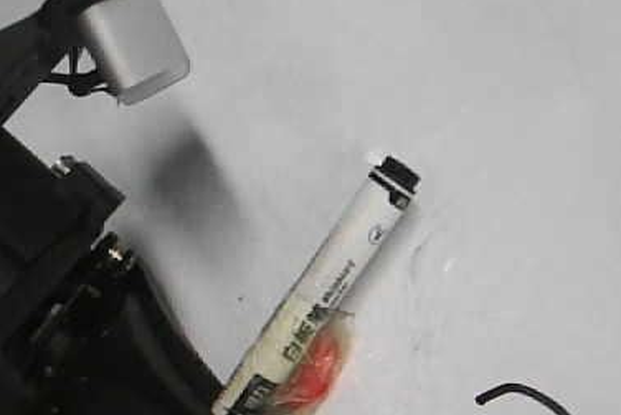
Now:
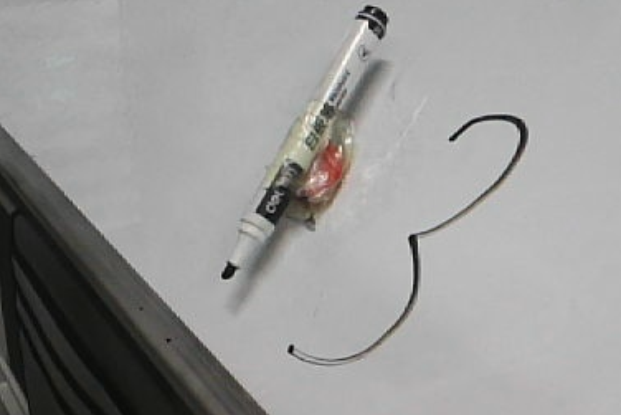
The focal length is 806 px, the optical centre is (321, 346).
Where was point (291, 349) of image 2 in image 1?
out of view
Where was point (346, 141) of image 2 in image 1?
[341, 327]
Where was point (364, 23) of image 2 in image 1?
[381, 192]
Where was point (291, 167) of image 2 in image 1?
[261, 386]
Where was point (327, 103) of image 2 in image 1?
[319, 304]
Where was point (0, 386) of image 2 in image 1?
out of view
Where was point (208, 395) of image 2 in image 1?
out of view
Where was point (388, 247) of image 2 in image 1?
out of view
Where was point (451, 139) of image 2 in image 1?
[479, 400]
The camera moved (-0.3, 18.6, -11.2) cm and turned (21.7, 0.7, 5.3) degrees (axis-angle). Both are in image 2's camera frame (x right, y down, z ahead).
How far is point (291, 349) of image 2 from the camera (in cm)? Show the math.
Same point in image 1: out of view, so can't triangulate
Estimated depth ≈ 33.5 cm
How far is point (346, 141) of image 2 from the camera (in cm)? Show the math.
Same point in image 1: (341, 327)
Lens distortion: small
Corrected for the turn = (341, 327) rotated by (-21.7, -0.7, -5.3) degrees = (345, 643)
Shift in y = 643 − 141 = 502 px
Pixels from centre = 643 − 346 = 297 px
Depth = (focal length × move down − pixels from centre × move ahead) ÷ shift = (806 × 18.6 − 297 × (-11.2)) ÷ 502 = (14991.6 − (-3326.4)) ÷ 502 = 18318 ÷ 502 = 36.5 cm
